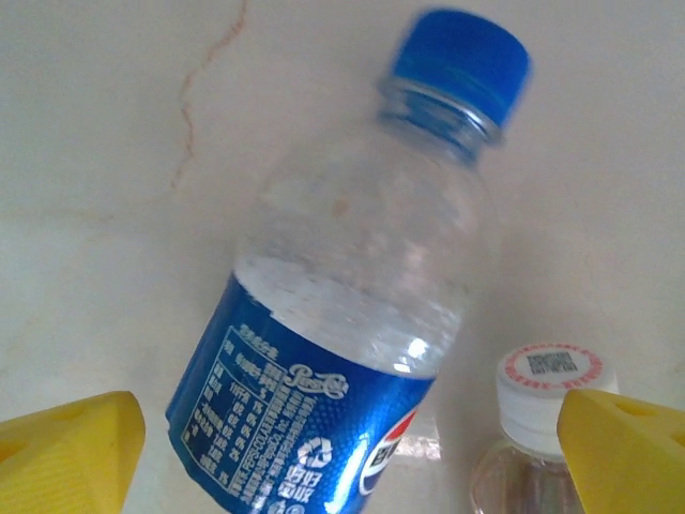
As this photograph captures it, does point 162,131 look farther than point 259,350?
Yes

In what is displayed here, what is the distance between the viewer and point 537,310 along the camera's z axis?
0.456ft

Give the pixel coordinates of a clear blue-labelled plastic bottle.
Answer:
[343,311]

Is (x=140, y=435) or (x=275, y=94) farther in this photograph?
(x=275, y=94)

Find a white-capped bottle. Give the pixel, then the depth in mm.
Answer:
[556, 375], 112 mm

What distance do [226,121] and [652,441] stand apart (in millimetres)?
125

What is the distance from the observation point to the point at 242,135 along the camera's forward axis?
126 mm

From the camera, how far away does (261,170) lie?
129 mm

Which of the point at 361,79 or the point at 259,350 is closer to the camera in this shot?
the point at 259,350

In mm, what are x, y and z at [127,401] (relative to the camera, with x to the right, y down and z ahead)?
(-46, 31, 89)

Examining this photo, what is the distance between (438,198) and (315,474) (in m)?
0.08

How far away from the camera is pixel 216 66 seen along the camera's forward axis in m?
0.12

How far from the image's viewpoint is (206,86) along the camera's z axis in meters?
0.12

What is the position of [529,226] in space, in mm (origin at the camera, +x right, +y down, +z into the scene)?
(59, -9, 133)

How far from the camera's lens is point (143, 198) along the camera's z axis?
0.13 meters

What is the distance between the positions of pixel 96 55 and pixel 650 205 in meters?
0.17

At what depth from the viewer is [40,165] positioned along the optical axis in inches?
5.02

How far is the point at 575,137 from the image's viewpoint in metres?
0.13

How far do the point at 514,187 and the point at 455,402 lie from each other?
0.07 metres
